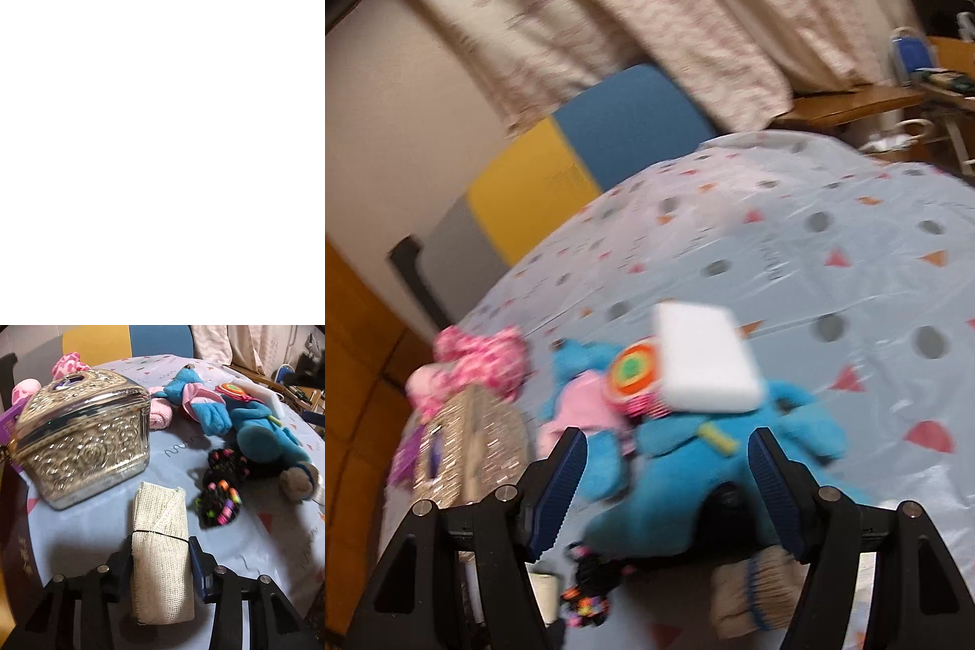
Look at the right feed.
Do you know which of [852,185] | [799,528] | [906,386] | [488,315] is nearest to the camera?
[799,528]

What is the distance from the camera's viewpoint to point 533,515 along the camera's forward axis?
6.5 centimetres

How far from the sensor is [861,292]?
0.754 feet

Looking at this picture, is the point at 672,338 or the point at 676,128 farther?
the point at 676,128

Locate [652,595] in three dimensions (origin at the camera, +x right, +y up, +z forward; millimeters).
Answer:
(-2, -188, 153)

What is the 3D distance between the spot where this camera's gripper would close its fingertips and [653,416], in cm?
5.3

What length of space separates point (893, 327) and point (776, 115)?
0.793 metres

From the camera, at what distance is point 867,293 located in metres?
0.226

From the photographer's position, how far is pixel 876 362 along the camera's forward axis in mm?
185

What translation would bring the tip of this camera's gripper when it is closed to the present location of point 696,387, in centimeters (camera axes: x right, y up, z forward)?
(1.6, 1.4, 3.1)

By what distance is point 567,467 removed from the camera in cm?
8.9

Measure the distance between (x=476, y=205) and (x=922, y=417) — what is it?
1.132m

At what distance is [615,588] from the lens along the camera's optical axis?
0.163m

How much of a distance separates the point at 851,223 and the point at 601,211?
561 millimetres

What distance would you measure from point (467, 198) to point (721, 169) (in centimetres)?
83.0

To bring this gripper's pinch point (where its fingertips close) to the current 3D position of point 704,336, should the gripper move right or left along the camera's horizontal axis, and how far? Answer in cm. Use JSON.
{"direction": "right", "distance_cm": 2.5}

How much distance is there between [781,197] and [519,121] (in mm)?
1002

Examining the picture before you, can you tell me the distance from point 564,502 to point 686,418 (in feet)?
0.319

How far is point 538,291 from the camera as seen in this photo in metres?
0.633

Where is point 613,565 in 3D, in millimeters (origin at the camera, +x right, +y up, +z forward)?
(-29, -166, 165)

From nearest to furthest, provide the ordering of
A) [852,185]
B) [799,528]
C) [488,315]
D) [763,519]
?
1. [799,528]
2. [763,519]
3. [852,185]
4. [488,315]

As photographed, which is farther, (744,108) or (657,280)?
(744,108)

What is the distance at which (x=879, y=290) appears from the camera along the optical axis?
0.719 ft

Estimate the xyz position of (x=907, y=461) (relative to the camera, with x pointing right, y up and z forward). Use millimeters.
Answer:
(161, -83, 128)

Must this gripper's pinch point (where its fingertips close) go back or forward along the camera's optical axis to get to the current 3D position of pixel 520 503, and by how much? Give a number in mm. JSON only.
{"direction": "back", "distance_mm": 58}

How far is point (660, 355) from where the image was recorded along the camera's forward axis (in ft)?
0.591
